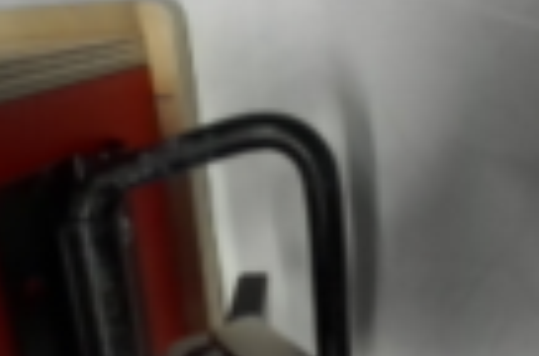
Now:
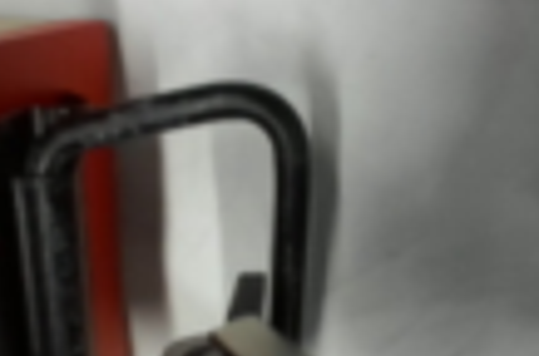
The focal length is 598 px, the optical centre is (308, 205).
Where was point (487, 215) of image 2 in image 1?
out of view
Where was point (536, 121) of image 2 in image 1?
out of view
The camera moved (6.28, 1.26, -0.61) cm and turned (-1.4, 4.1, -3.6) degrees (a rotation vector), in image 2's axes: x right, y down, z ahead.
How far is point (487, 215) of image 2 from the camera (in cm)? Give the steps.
In image 1: out of view, so can't triangulate
Estimated depth ≈ 15.1 cm
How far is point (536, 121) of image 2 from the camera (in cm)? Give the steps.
In image 1: out of view, so can't triangulate
Estimated depth ≈ 14.1 cm
